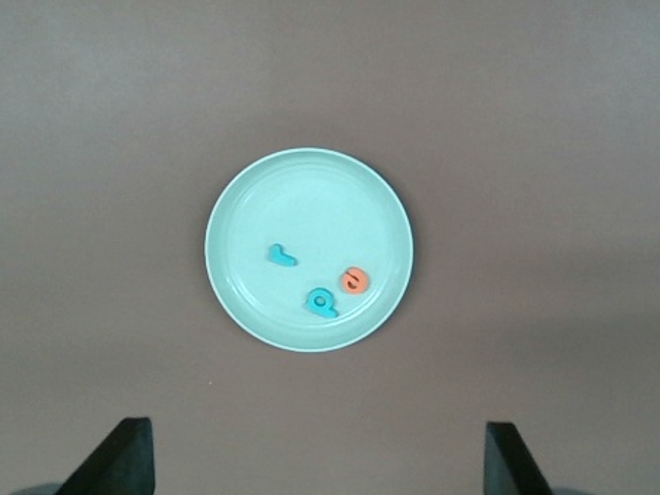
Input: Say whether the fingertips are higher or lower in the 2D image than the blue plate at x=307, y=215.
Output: lower
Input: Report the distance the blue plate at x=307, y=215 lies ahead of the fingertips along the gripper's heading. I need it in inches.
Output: 15.6 in
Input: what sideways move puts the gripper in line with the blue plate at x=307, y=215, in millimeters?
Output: 38 mm to the left
